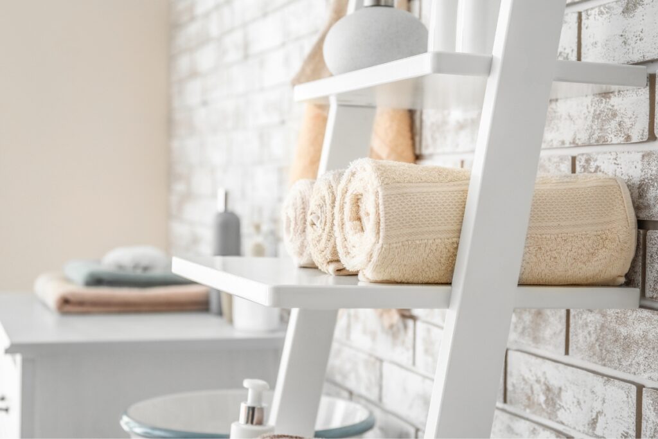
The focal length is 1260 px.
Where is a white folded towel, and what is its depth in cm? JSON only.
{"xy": [297, 222], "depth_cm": 154.8}
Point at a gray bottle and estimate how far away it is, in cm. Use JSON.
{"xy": [223, 241], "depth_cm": 231.9}
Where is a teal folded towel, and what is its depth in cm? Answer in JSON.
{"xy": [116, 276], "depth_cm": 241.7}
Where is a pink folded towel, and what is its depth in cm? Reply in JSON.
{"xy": [117, 297], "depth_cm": 235.1}
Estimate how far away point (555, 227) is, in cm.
142.8
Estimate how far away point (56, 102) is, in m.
3.162
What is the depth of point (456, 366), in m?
1.375
